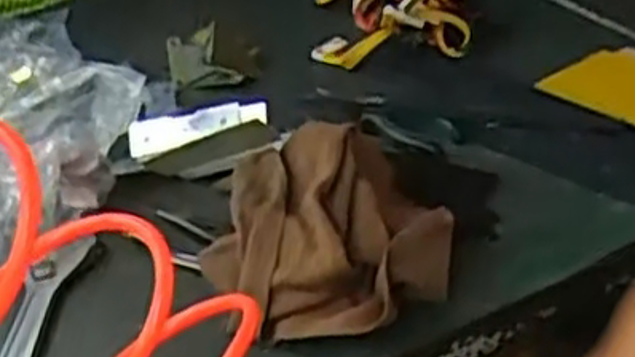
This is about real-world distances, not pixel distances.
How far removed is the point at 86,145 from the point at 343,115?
24.7cm

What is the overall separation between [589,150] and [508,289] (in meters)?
0.20

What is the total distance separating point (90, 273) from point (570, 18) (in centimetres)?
64.0

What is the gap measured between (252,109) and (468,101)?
0.20 meters

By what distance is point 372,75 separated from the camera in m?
1.05

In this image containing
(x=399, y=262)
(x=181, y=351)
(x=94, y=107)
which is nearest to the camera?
(x=181, y=351)

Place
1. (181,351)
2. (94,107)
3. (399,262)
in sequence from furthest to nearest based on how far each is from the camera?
(94,107) → (399,262) → (181,351)

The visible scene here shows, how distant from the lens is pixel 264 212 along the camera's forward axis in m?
0.74

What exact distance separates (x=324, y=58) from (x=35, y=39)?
0.32 m

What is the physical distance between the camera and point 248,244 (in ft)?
2.41

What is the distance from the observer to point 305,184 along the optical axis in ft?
2.54

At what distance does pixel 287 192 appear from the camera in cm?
75.7

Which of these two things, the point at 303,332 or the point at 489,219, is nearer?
the point at 303,332

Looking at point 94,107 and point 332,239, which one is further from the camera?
point 94,107

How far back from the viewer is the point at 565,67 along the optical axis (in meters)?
1.03

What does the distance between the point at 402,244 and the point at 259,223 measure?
0.10 metres

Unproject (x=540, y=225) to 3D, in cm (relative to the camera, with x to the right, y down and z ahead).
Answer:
(18.0, 3.8, 81.8)

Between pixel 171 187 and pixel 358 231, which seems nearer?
pixel 358 231

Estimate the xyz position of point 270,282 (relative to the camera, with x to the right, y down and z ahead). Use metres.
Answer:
(-0.033, 0.074, 0.714)

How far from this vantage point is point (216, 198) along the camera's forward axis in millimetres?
888

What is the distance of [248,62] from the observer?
3.620 ft

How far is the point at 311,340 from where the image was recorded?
0.69m

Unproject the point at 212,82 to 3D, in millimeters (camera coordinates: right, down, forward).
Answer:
(-109, -100, 1060)
